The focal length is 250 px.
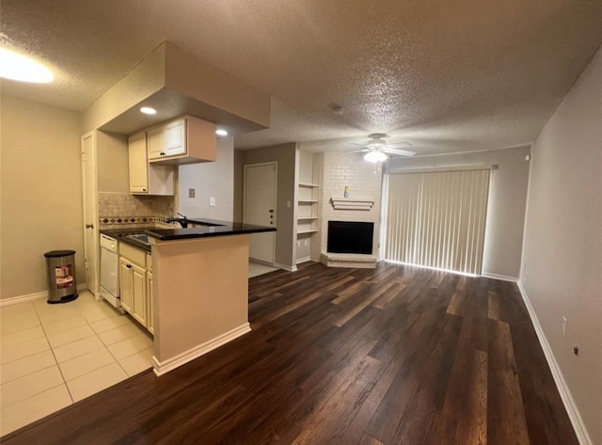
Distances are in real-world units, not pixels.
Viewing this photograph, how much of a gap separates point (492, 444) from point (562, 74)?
2.69m

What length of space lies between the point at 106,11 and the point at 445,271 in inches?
233

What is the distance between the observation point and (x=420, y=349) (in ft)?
7.72

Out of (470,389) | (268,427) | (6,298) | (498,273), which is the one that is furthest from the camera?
(498,273)

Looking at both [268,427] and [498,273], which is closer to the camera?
[268,427]

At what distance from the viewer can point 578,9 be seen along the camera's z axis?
1336 mm

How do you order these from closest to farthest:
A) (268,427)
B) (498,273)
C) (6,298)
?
(268,427)
(6,298)
(498,273)

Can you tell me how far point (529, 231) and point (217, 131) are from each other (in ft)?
15.5

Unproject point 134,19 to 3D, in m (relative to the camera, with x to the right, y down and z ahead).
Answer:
(-1.03, -1.26, 1.54)

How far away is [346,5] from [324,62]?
23.0 inches

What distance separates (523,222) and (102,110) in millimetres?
6429

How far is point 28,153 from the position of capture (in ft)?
9.64

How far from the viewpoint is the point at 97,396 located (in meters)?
1.68

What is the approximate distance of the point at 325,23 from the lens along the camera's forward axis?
1.53m

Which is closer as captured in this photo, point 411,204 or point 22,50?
point 22,50

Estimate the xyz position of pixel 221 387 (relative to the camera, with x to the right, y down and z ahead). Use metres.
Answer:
(-0.58, 1.19, 1.81)

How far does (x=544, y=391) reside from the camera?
1859 millimetres

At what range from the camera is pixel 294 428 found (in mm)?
1491

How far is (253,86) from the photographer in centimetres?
237

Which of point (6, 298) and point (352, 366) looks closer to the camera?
point (352, 366)

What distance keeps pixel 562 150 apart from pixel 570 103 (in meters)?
0.42

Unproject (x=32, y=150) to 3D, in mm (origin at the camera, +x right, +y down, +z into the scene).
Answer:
(-3185, -848, 2961)

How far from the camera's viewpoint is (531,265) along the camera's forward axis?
134 inches
